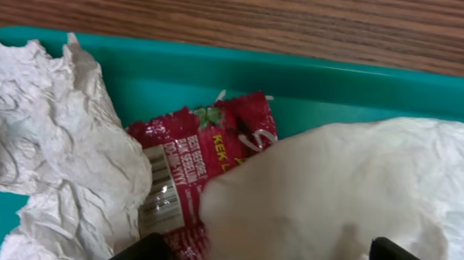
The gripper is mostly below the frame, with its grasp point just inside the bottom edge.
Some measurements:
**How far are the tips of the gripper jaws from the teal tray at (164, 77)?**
approx 0.085 m

